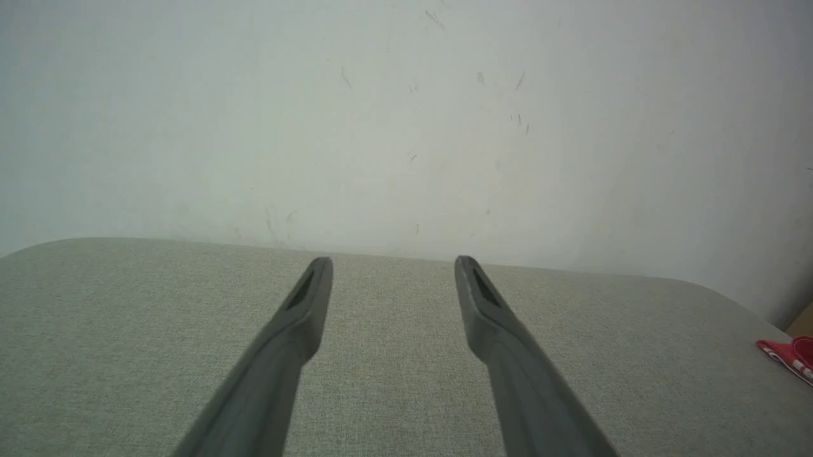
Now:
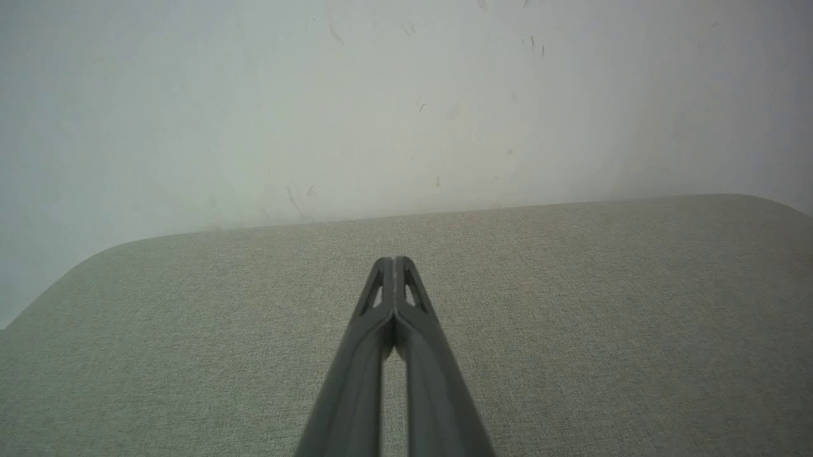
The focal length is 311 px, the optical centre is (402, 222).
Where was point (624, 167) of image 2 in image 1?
[588, 243]
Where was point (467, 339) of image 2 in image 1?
[439, 387]
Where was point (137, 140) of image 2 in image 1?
[119, 134]
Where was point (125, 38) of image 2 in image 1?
[138, 35]
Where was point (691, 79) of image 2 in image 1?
[650, 174]
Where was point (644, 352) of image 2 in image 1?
[609, 418]
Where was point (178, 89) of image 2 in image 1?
[177, 93]
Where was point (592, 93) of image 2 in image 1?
[566, 172]
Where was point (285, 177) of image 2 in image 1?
[265, 199]
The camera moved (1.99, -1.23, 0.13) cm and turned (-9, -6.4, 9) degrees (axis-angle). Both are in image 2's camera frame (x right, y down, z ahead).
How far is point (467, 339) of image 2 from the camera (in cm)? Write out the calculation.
Same point in image 1: (439, 387)
Lens distortion: small
With the camera's turn undone = (439, 387) rotated by (9, 6.4, -9) degrees = (492, 322)
Shift in x = 492 - 467 = 25 px
Pixels from centre = 492 - 402 = 90 px
Depth = (focal length * move right - pixels from centre * move ahead) / shift = (311 * 1.99 - 90 * 0.13) / 25 = (618.89 - 11.7) / 25 = 607.19 / 25 = 24.3 cm
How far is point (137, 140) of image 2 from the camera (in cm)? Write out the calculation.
Same point in image 1: (119, 134)
Lens distortion: too large to triangulate
Depth by eye: about 48.5 cm
